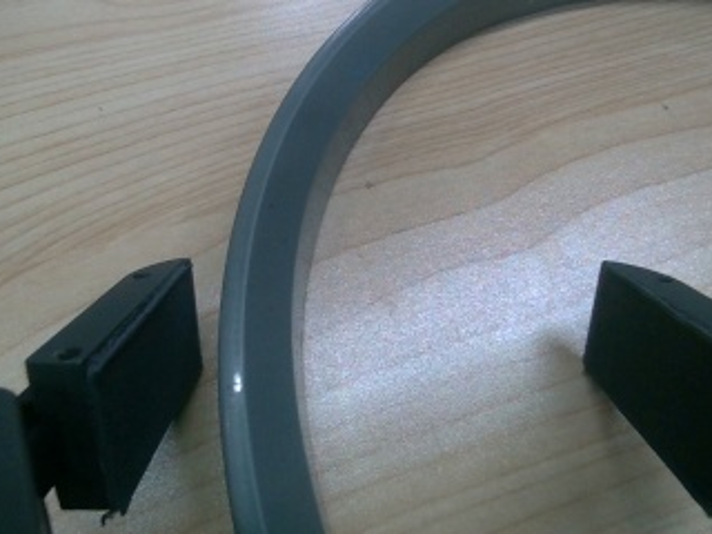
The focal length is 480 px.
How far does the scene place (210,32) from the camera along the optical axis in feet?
0.485

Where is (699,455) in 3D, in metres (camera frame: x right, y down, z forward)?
(0.047, 0.026, 0.067)

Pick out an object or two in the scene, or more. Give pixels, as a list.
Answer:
- ring [261, 301]

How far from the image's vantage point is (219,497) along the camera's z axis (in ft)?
0.296

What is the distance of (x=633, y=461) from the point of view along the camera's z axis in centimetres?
9.5

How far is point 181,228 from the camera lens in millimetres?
117

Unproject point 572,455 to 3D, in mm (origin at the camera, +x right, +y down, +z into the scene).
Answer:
(43, 37, 95)

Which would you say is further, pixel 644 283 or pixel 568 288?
pixel 568 288

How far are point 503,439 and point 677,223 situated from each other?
0.071 metres

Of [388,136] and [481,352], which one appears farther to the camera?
[388,136]

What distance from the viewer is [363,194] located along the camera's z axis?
0.399 ft

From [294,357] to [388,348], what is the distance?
0.097 feet

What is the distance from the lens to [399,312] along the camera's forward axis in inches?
4.25

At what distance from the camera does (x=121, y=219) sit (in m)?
0.117

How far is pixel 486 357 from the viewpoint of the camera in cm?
10.4

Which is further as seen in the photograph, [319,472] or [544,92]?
[544,92]

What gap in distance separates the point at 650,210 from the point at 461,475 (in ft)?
0.267

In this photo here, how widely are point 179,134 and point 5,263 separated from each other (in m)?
0.053
